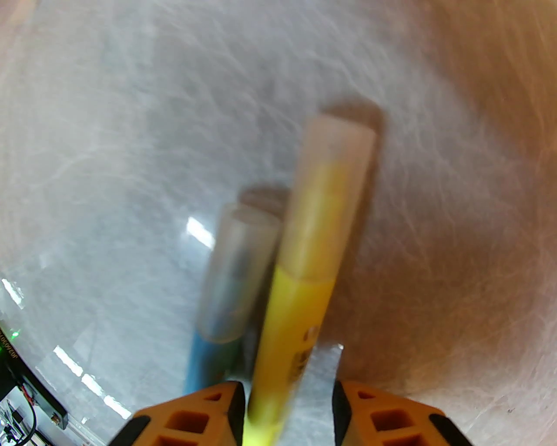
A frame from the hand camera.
1. Which side edge of the image is the yellow pen at 337,150 not nearer to than the blue pen at 248,231, right or left?
left
2. If the image is covered over from the top downward, is the blue pen at 248,231 hidden before the yellow pen at 337,150?
no
3. If a loop walks image rows from top to bottom, which of the yellow pen at 337,150 or the blue pen at 248,231 does it hit first?
the yellow pen
4. Which way in the image should the blue pen at 248,231 be dragged so it ends up nearer the yellow pen at 337,150, right or left?
right
